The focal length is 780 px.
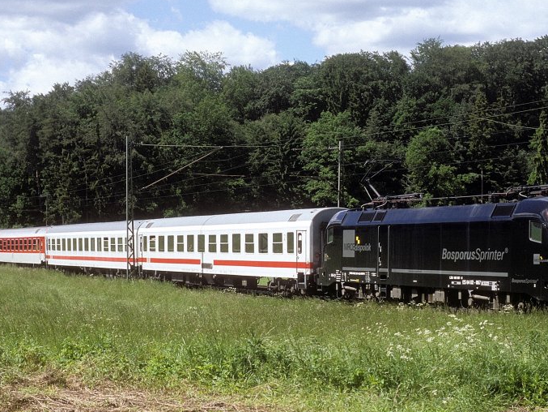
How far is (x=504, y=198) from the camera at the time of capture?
21.3 metres

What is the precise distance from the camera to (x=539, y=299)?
60.9 ft

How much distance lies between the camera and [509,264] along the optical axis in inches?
764

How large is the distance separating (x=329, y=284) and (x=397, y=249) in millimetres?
4110

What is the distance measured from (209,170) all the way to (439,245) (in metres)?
59.4

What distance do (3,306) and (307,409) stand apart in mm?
12524

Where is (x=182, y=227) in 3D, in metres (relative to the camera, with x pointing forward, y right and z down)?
(37.43, -4.34, 1.03)

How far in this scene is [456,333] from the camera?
12.6 m

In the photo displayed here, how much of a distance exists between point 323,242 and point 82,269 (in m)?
26.3

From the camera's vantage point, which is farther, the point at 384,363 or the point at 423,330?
the point at 423,330

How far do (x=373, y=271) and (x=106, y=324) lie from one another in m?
11.2

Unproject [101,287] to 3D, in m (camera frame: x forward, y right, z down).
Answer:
(30.51, -6.65, 3.15)

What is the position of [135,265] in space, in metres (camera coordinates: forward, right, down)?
(40.90, -7.17, 3.10)

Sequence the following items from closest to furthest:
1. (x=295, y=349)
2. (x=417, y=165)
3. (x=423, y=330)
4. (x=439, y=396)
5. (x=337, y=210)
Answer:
(x=439, y=396) → (x=295, y=349) → (x=423, y=330) → (x=337, y=210) → (x=417, y=165)

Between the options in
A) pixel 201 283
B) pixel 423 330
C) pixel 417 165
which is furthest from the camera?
pixel 417 165

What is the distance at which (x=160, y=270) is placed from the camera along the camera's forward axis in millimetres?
39187

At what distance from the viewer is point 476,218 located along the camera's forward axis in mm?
20754

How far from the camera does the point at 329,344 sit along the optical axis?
12683mm

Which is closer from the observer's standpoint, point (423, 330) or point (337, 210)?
point (423, 330)

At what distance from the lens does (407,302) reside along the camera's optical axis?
24094 mm

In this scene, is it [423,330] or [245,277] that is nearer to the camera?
[423,330]

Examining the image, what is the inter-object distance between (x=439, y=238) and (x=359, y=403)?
13801mm

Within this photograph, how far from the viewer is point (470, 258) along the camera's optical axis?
68.1 feet
